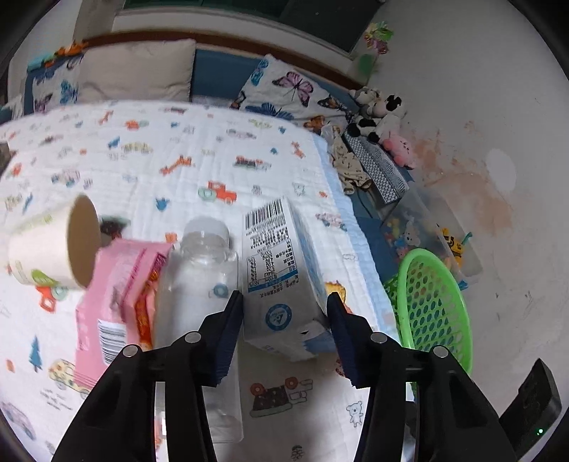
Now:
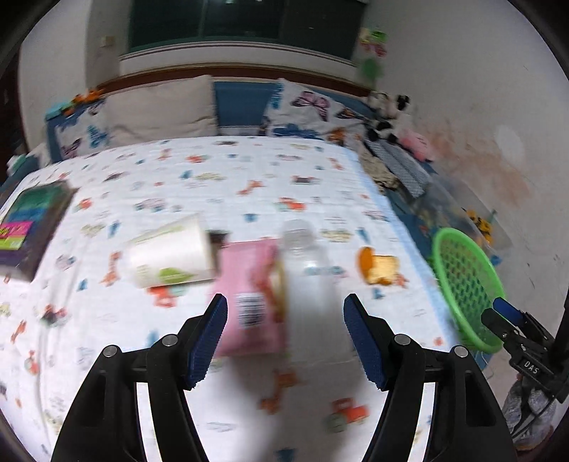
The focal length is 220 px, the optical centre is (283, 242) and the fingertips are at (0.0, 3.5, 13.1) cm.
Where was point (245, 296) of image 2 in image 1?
[101, 323]
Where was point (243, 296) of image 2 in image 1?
[100, 322]
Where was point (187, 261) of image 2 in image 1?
[53, 264]
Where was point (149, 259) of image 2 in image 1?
[22, 256]
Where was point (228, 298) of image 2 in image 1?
[89, 321]
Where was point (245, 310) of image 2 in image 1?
[101, 341]
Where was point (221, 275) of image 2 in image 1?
[90, 286]
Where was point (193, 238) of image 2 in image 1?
[61, 236]
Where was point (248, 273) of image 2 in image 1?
[113, 292]
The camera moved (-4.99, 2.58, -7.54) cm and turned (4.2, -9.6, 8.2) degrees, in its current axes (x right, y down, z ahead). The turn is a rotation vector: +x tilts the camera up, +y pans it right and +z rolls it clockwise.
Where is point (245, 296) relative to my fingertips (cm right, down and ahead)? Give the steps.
In image 1: (101, 323)
Lens distortion: too large to triangulate
Depth ≈ 18.1 cm
Right of the camera ≈ -3.3 cm
Down from the camera ≈ 4.6 cm
From the fingertips = (right, down, depth) - fingertips = (-3.3, 4.6, 18.1) - (0.0, 3.5, 13.1) = (-3.3, 1.1, 5.0) cm
Between the fingers? no
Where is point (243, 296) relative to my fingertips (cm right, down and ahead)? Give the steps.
In image 1: (100, 322)
Lens distortion: too large to triangulate
Depth ≈ 18.1 cm
Right of the camera ≈ -3.5 cm
Down from the camera ≈ 4.6 cm
From the fingertips = (right, down, depth) - fingertips = (-3.5, 4.6, 18.1) - (0.0, 3.5, 13.1) = (-3.5, 1.1, 5.0) cm
Between the fingers? no
